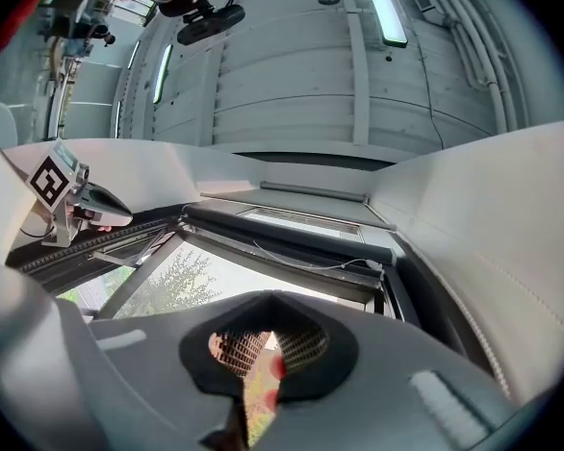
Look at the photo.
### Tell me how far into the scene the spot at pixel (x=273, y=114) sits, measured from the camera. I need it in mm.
That's 1260 mm.

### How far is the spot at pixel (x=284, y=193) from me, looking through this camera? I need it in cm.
Close to 92.8 cm.

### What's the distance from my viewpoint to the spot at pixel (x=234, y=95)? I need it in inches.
The spot at pixel (x=234, y=95) sits about 52.6 in away.

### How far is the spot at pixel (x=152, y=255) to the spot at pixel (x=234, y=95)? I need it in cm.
About 191.7 cm, straight-line.

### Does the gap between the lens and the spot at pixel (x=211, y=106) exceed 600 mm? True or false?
True.

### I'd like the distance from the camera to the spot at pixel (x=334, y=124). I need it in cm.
I'd say 110.2 cm.

